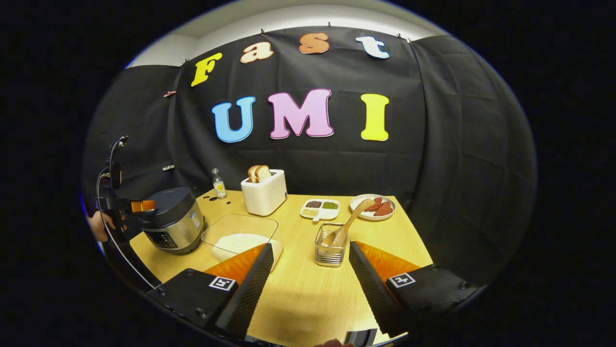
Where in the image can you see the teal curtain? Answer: No teal curtain visible.
depth from camera for the spot at pixel (272, 191)
No need to be exact. Don't use digits. Answer: Sixty-five centimetres.
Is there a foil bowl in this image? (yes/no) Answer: No.
Point to the white toaster. Answer: (264, 193)
How far away does the small bottle sit from the point where this was shot? No need to be exact. Don't use digits. Answer: Seventy-six centimetres.
